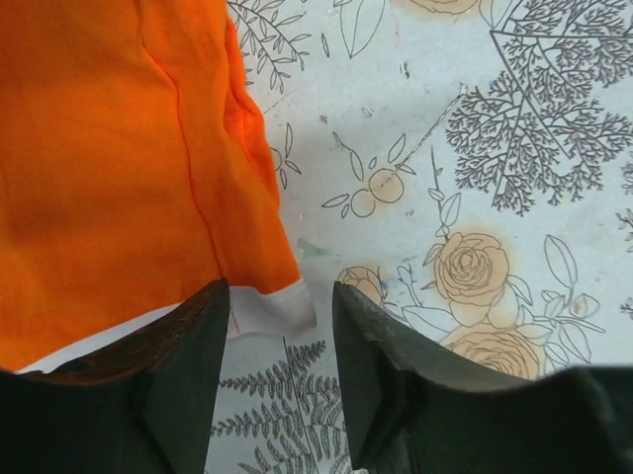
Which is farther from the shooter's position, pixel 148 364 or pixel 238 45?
pixel 238 45

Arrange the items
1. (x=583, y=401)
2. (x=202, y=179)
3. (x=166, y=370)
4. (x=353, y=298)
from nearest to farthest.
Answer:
(x=583, y=401) < (x=166, y=370) < (x=353, y=298) < (x=202, y=179)

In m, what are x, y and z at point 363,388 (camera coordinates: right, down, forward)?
(0.009, 0.030, 0.084)

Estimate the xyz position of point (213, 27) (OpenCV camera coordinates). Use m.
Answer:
(-0.032, -0.065, 0.130)

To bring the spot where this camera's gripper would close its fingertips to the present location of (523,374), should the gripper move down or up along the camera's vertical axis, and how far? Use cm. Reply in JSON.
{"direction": "down", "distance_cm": 3.1}

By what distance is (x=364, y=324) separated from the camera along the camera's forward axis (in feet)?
0.33

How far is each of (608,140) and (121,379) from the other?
0.16 metres

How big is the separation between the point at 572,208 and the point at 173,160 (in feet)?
0.45

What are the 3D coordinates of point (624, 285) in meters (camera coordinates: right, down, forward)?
(0.107, 0.017, 0.156)

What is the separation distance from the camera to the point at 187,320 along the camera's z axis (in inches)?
3.90

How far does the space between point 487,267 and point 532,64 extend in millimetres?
69

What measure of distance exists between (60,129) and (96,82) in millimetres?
21

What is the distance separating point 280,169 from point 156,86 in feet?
0.16

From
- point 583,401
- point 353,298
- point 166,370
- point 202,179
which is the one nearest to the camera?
point 583,401

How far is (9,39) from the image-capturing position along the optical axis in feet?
0.45

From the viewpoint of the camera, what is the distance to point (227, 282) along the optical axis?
0.487ft

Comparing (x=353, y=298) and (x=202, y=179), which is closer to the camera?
(x=353, y=298)

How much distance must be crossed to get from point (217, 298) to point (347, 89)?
8.3 centimetres

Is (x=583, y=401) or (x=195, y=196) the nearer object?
(x=583, y=401)

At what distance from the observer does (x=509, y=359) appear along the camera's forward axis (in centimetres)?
16.2

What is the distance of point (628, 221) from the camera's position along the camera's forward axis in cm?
15.2

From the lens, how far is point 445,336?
0.16m

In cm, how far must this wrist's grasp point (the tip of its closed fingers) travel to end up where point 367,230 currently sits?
4.0

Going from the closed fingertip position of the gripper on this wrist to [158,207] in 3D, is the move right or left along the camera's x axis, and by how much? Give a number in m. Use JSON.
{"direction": "left", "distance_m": 0.042}

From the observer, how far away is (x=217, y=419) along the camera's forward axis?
17.1 centimetres

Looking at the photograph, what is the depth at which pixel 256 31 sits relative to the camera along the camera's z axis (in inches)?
5.72

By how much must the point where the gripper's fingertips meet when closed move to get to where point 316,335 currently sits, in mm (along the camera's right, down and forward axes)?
(14, 17, 15)
